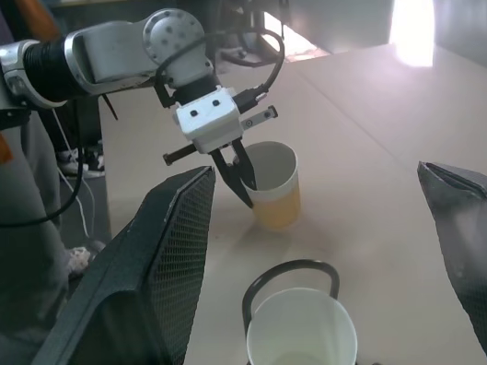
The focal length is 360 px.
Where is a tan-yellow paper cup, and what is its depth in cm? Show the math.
Position in the image: (275, 196)
Endpoints: (269, 141), (275, 229)
Size in the image = sqrt((275 - 269)**2 + (229 - 141)**2) = 88 px
Real size ~ 10.4 cm
Depth = focal length * real size / size in the image = 360 * 10.4 / 88 = 42.5 cm
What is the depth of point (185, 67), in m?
0.330
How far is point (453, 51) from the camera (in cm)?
90.7
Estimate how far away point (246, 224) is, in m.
0.433
